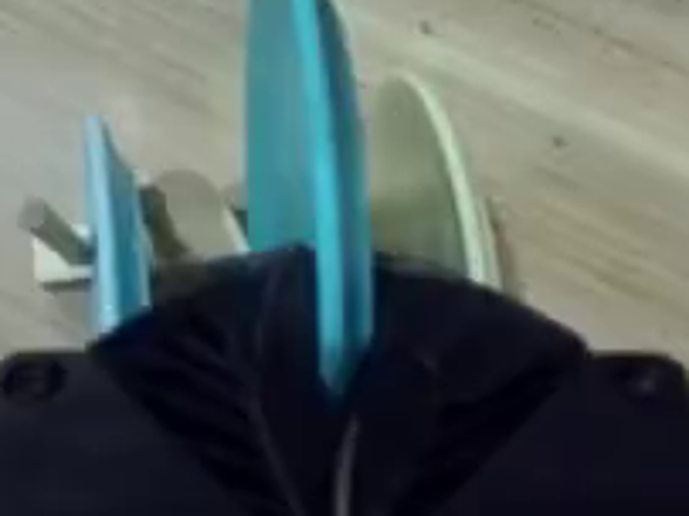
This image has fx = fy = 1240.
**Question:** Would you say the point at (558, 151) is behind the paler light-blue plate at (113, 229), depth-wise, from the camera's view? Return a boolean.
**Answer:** True

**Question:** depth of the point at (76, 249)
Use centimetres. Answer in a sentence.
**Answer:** The range from the camera to the point at (76, 249) is 33.2 centimetres.

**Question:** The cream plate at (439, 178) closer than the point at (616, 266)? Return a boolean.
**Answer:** True

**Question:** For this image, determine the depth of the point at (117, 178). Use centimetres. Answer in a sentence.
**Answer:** The depth of the point at (117, 178) is 26.3 centimetres.

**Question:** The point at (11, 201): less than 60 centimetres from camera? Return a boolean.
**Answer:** True

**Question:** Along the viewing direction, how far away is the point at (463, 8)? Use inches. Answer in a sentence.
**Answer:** From the lens, the point at (463, 8) is about 15.1 inches away.

